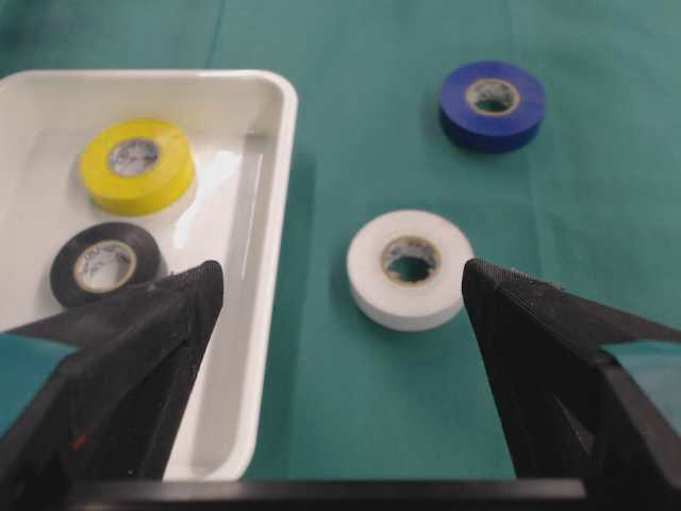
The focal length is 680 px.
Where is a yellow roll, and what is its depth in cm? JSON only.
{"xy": [138, 165], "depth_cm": 45.7}
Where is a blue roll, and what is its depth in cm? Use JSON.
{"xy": [493, 101], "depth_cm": 49.8}
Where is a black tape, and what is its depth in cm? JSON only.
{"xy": [129, 238], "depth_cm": 42.1}
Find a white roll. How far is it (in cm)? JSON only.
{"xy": [408, 306], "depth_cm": 39.1}
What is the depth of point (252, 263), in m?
0.422
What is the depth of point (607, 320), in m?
0.114
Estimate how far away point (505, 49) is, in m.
0.533
